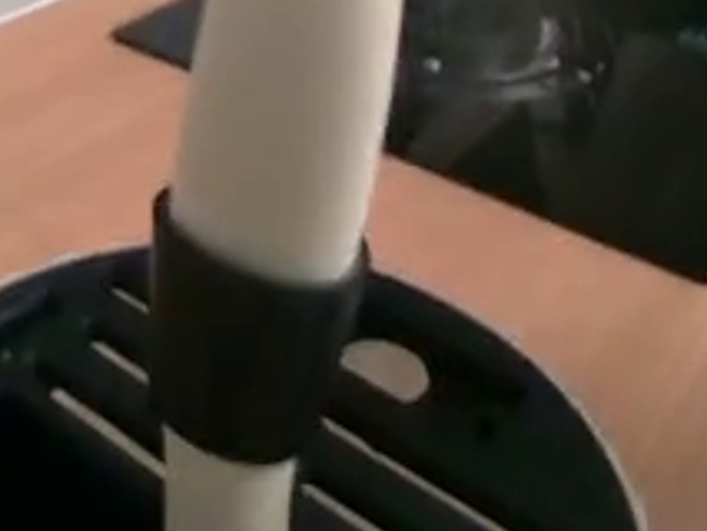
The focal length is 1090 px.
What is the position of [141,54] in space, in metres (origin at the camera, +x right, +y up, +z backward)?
(-0.155, 0.154, -0.768)

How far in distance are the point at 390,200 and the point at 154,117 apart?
17.1 centimetres

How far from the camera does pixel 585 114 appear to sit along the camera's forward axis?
0.740 metres

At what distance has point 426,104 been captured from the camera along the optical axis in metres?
0.717

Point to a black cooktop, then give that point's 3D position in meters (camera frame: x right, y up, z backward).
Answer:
[609,97], at (0.175, 0.117, -0.759)

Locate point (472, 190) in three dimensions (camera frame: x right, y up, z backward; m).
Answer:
(0.071, 0.046, -0.659)

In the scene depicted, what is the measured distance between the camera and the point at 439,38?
0.783 m

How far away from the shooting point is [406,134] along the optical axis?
68.5 cm

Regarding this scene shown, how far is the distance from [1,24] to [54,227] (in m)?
0.284

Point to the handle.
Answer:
(293,111)

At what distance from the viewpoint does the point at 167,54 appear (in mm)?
758

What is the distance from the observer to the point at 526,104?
742 millimetres

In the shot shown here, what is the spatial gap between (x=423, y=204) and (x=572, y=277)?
0.095 meters

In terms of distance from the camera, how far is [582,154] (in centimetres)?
70.2

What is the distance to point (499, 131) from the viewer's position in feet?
2.340
